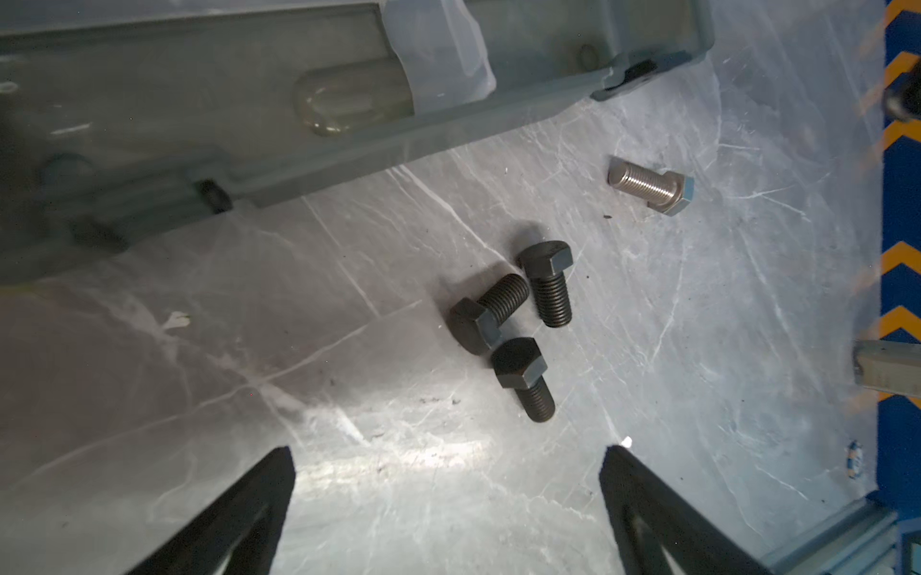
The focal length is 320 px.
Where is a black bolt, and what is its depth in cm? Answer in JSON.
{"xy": [475, 318], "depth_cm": 13.6}
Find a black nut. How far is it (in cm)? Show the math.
Location: (519, 366)
Endpoints: (496, 375), (541, 354)
Apparent size = sqrt((541 - 496)**2 + (375 - 354)**2) = 50 px
Actual size ~ 2.3 cm
Depth = focal length * actual size / apparent size = 320 * 2.3 / 50 = 14.7 cm
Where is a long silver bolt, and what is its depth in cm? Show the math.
Location: (667, 190)
Endpoints: (608, 173), (691, 200)
Apparent size = sqrt((691 - 608)**2 + (200 - 173)**2) = 87 px
Actual size ~ 5.3 cm
Depth = focal length * actual size / apparent size = 320 * 5.3 / 87 = 19.5 cm
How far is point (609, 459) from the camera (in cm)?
9.5
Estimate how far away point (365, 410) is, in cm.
14.1
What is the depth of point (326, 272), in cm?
13.4
